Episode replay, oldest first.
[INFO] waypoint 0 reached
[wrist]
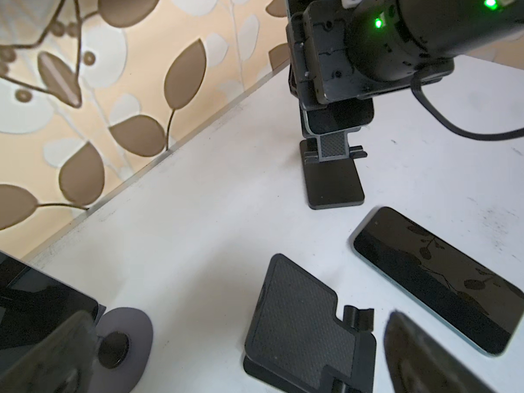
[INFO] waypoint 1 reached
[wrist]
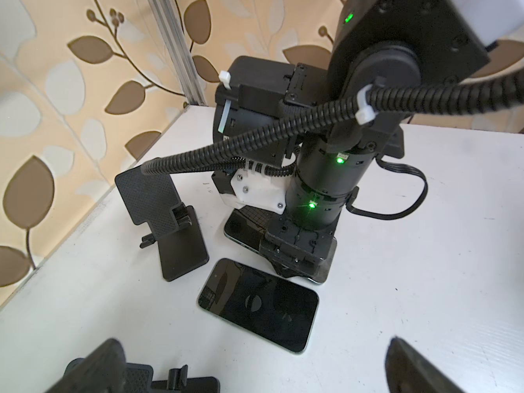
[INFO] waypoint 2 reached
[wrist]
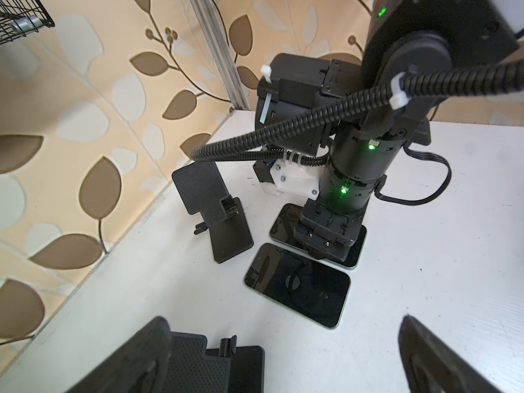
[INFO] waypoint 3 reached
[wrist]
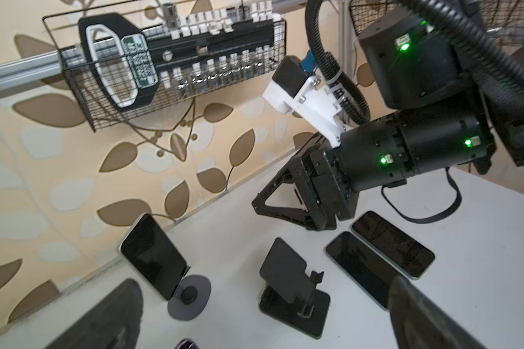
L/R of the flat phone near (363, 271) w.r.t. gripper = right
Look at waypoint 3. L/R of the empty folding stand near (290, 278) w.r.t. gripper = right
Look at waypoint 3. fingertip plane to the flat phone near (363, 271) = 259 mm
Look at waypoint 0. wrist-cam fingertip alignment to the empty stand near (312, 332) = right: 54 mm, down: 111 mm
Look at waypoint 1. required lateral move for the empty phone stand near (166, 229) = left
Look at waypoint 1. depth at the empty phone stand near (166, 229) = 359 mm
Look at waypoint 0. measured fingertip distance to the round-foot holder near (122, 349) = 287 mm
